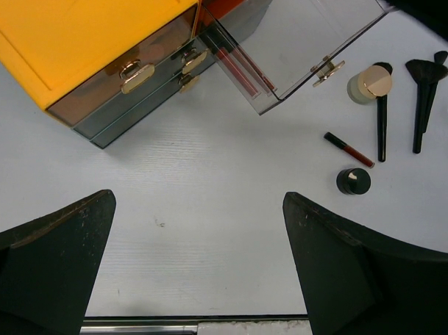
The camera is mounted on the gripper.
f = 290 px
> If the arm adds an item to the right end of the row formed by the black cap located at [354, 181] and the gold knob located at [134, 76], which one does it go next to, the gold knob or the black cap located at [354, 181]?
The black cap
> Suppose a depth-based mist overlay is applied to the picture. Which of the black cap located at [354, 181] or the gold knob would be hidden more by the mist?
The black cap
> Scrolling through this picture from its upper end, which of the gold knob or the black cap located at [354, 181] do you come across first?
The gold knob
> If the gold knob and the black cap located at [354, 181] traded places, would the black cap located at [354, 181] then be on the right or left of the gold knob in the photo?
Left
> If a portrait-mode effect kept the foreground crisp and blurred the background, which of the gold knob or the black cap located at [354, 181] would end up blurrier?
The black cap
